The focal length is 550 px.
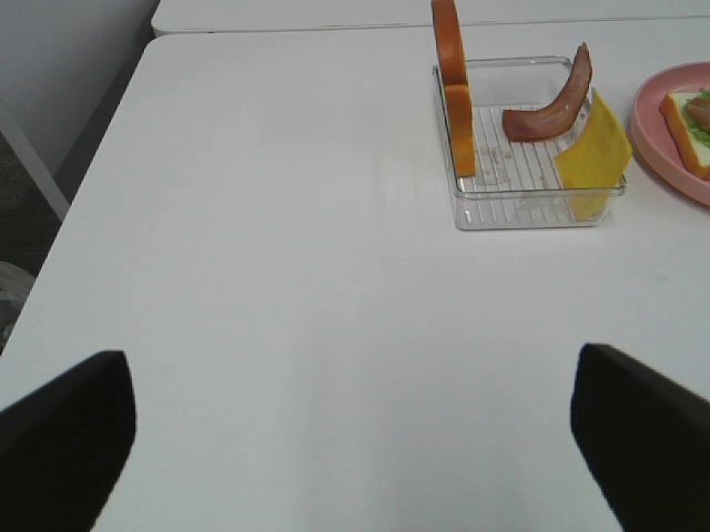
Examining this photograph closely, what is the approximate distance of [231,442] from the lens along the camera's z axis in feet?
1.17

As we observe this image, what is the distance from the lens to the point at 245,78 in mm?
633

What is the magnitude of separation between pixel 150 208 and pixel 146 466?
23.5 cm

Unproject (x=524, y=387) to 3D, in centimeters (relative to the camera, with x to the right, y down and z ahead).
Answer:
(11.6, 9.9, 37.4)

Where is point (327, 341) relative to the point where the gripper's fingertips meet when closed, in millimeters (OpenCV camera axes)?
(-18, 42, 283)

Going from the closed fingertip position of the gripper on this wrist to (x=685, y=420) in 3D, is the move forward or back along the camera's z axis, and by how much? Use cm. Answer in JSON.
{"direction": "back", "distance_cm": 3.4}

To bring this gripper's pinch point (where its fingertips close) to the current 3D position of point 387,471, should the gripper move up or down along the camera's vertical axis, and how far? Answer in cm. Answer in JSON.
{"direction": "down", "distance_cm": 11.1}

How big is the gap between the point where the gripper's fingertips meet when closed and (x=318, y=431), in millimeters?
257

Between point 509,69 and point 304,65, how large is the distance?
233mm

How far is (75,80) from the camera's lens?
2.103 feet

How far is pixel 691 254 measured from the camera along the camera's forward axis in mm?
445

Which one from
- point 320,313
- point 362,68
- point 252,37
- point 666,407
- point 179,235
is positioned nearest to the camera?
point 666,407

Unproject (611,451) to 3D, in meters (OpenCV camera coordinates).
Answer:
(0.050, 0.041, 0.107)

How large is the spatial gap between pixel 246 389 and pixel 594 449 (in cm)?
30.1

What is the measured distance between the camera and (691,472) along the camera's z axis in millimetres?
84

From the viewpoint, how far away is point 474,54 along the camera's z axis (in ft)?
2.12

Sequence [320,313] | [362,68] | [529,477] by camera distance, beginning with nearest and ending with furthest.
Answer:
1. [529,477]
2. [320,313]
3. [362,68]

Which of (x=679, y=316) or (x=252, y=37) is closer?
(x=679, y=316)

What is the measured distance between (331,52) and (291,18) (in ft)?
0.33

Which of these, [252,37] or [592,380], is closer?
[592,380]

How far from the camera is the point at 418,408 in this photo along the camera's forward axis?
36.7 centimetres

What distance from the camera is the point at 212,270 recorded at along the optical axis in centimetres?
45.1

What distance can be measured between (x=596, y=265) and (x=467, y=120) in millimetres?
158

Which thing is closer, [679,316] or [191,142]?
[679,316]

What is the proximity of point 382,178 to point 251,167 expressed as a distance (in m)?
0.13

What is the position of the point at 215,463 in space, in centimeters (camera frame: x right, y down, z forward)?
(-8.7, 14.1, 34.9)

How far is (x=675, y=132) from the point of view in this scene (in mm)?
523
